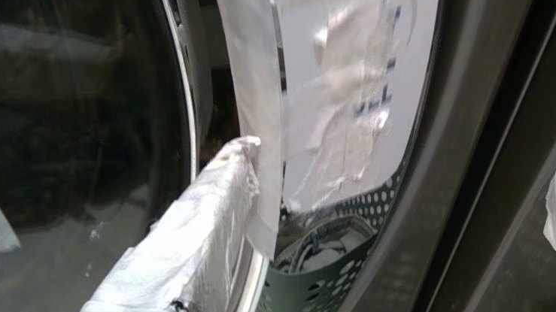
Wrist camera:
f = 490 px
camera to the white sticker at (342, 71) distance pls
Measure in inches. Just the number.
4.0

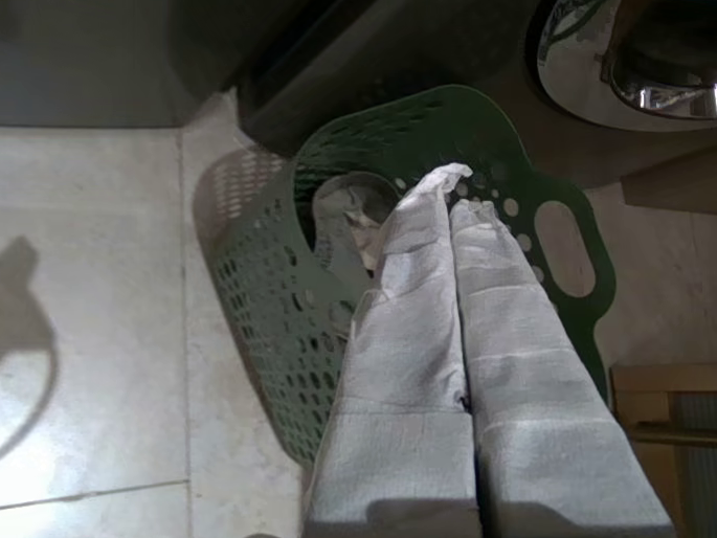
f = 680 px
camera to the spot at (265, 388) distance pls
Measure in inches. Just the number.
29.6

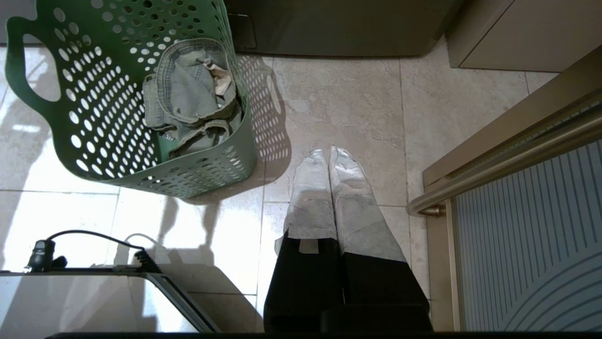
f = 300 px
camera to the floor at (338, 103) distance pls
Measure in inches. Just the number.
29.5

